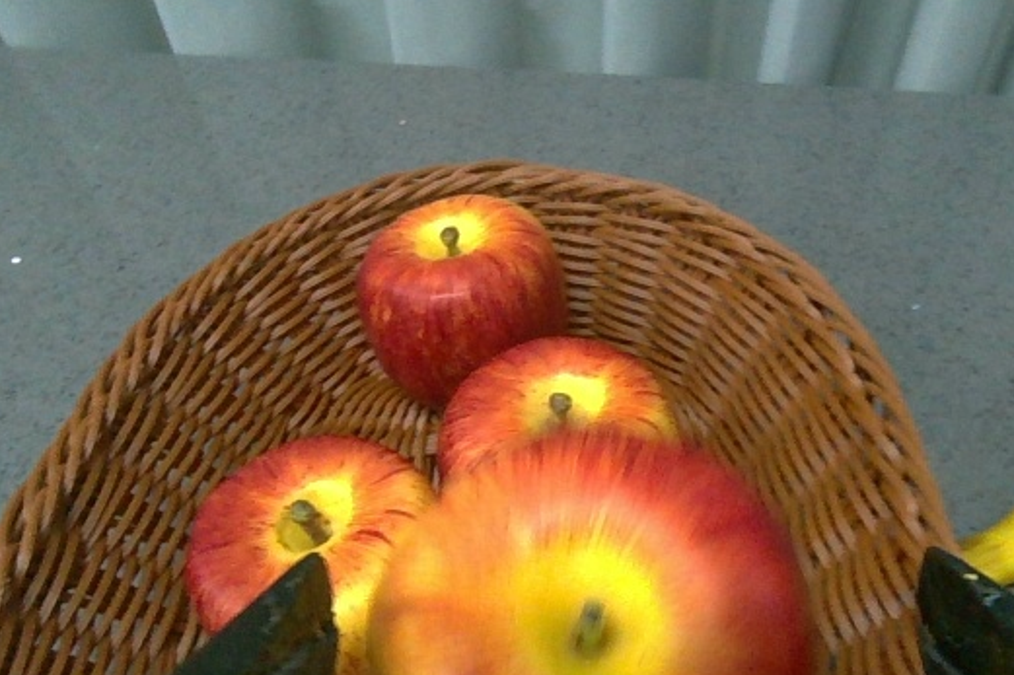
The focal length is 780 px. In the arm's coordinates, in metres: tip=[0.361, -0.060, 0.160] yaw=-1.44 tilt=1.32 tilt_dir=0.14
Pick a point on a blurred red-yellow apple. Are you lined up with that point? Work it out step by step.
Blurred red-yellow apple: at (590, 648)
Where the gripper would land if lowered vertically: (606, 562)
Error right in the picture ≈ -0.002 m
Error up in the picture ≈ -0.011 m
Picture right, in the arm's axes = (cos(yaw), sin(yaw)) = (cos(-1.44), sin(-1.44)) = (0.130, -0.991)
Picture up, in the arm's axes = (-sin(yaw), cos(yaw)) = (0.991, 0.130)
Move = error right × picture right + error up × picture up = -0.002 × (0.130, -0.991) + (-0.011) × (0.991, 0.130) = (-0.011, 0.001) m
Goal = tip + move = (0.361, -0.060) + (-0.011, 0.001) = (0.350, -0.059) m
Distance to move = √((-0.011)² + 0.001²) = 0.011 m
Lined up (within 0.02 m)? 0.011 < 0.02, so yes
